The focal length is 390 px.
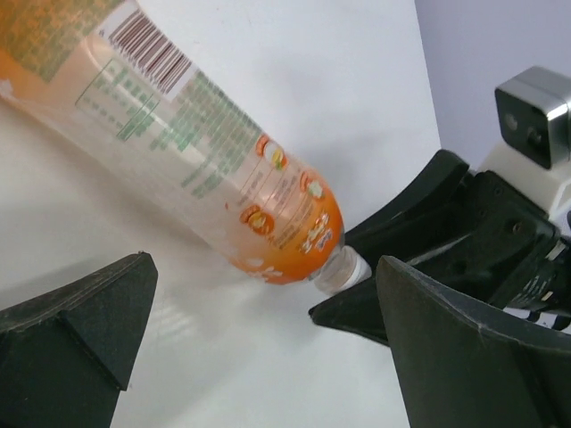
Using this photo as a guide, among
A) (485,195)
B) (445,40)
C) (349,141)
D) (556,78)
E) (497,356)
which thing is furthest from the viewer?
(445,40)

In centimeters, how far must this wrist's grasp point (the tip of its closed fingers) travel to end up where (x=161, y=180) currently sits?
5.2

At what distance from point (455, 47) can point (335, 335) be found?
1.767 ft

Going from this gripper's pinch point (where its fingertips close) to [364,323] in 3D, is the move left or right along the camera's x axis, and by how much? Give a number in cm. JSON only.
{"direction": "right", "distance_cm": 5.1}

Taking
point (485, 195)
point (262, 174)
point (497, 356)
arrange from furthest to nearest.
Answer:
point (485, 195) → point (262, 174) → point (497, 356)

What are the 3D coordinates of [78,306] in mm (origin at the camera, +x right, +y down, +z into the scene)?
(-51, 23, 93)

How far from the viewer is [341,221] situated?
0.199 m

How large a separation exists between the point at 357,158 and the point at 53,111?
1.035 feet

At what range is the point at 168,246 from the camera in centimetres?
21.8

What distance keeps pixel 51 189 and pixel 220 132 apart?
0.281 feet

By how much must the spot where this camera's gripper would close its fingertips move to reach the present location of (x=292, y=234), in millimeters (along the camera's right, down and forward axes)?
(11, -9, 27)

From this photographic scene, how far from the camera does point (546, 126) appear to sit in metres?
0.181

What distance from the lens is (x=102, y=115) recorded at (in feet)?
0.445

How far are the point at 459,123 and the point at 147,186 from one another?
0.619 m

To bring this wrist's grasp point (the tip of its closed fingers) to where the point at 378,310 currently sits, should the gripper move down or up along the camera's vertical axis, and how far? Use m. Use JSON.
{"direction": "down", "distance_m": 0.034}

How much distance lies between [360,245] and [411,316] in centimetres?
12.9

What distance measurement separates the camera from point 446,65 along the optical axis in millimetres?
653

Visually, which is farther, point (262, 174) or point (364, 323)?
point (364, 323)

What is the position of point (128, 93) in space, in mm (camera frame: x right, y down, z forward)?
(-55, -43, 135)

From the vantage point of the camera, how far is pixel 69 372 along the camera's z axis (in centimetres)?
8.9

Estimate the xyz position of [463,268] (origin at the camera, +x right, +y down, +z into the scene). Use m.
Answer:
(0.093, 0.029, 0.203)

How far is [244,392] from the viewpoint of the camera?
0.250m

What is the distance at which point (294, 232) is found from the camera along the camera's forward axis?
17.6 centimetres

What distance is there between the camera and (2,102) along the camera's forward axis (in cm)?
16.2

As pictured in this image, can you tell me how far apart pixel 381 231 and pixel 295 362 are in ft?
0.417

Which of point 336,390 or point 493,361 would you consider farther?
point 336,390

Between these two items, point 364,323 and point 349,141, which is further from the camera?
point 349,141
